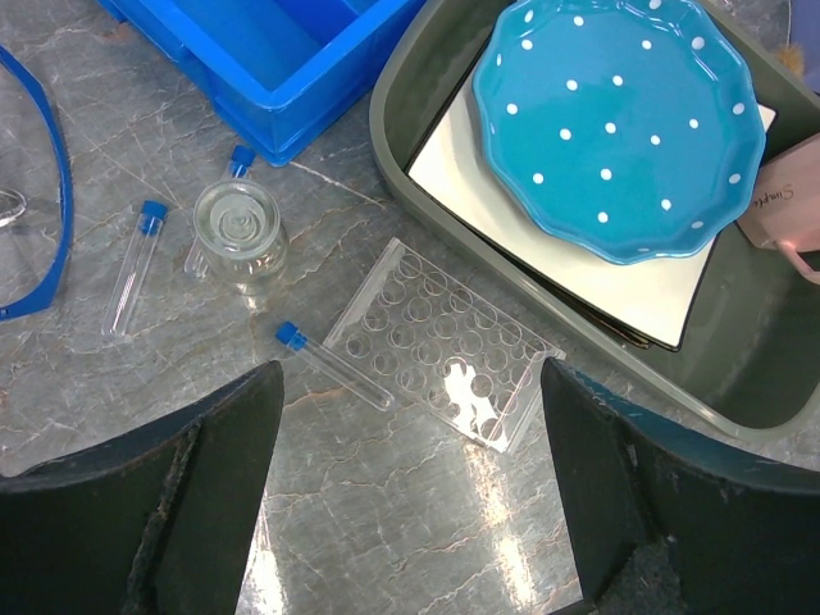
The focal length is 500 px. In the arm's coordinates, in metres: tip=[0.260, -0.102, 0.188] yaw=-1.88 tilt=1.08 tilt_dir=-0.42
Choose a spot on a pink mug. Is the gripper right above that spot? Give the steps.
Pink mug: pixel (782, 218)
Going straight down, the gripper lands at: (357, 389)
Offset right in the picture ≈ 0.295 m
Offset up in the picture ≈ 0.121 m
Picture right, in the arm's axes = (cos(yaw), sin(yaw)) = (cos(-1.88), sin(-1.88)) = (-0.304, -0.953)
Picture up, in the arm's axes = (-sin(yaw), cos(yaw)) = (0.953, -0.304)
Move = offset right × picture right + offset up × picture up = 0.295 × (-0.304, -0.953) + 0.121 × (0.953, -0.304) = (0.026, -0.318) m
Goal = tip + move = (0.260, -0.102) + (0.026, -0.318) = (0.286, -0.420) m
Distance to move = √(0.026² + (-0.318)²) = 0.319 m
Lined up (within 0.02 m)? 0.319 ≥ 0.02, so no
